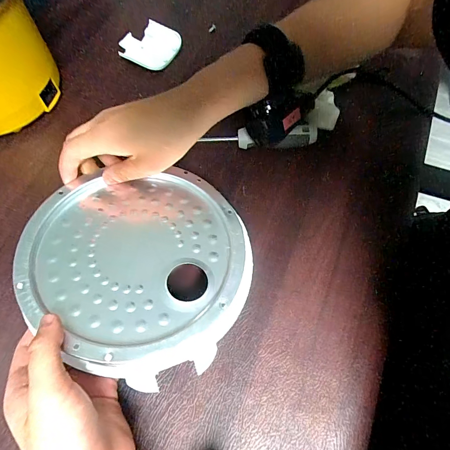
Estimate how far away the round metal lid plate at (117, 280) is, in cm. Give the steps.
Opposite edges: (11, 279), (251, 279)
Actual size ≈ 21.1 cm
Size in pixels = 251 - 11 = 240 px
Focal length ≈ 310 px
Depth = focal length · actual size / size in pixels = 310 · 21.1 / 240 = 27.3 cm
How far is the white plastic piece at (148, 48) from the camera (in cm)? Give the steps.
Opposite edges: (126, 34), (175, 57)
Actual size ≈ 7.8 cm
Size in pixels = √((175 - 126)² + (57 - 34)²) = 54 px
Depth = focal length · actual size / size in pixels = 310 · 7.8 / 54 = 44.8 cm
